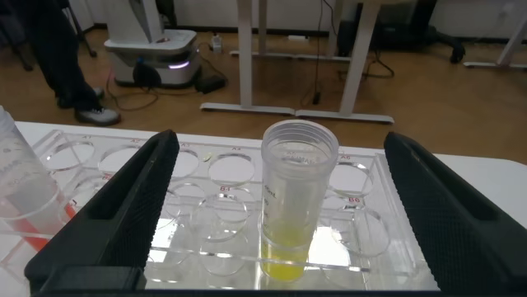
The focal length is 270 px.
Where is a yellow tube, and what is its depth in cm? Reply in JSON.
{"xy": [296, 206], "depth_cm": 11.0}
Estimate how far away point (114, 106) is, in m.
1.727
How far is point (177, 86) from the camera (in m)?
1.899
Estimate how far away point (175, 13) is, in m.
2.948
